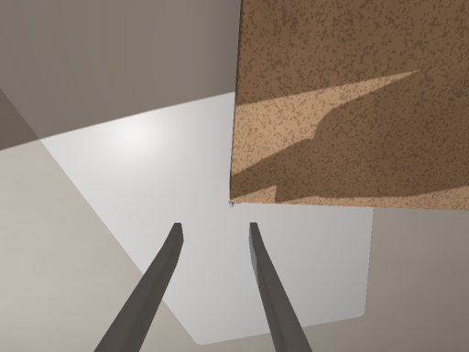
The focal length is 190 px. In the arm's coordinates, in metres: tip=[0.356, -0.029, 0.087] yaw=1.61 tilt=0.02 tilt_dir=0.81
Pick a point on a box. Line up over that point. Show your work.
Box: at (352, 104)
Where the gripper would land: (219, 182)
Error right in the picture ≈ 0.097 m
Error up in the picture ≈ 0.081 m
Picture right, in the arm's axes = (cos(yaw), sin(yaw)) = (cos(1.61), sin(1.61)) = (-0.039, 0.999)
Picture up, in the arm's axes = (-sin(yaw), cos(yaw)) = (-0.999, -0.039)
Move = error right × picture right + error up × picture up = 0.097 × (-0.039, 0.999) + 0.081 × (-0.999, -0.039) = (-0.085, 0.094) m
New position = tip + move = (0.356, -0.029) + (-0.085, 0.094) = (0.271, 0.065) m
Distance to move = √((-0.085)² + 0.094²) = 0.127 m
Lined up to begin with (within 0.02 m)? 0.127 ≥ 0.02, so no
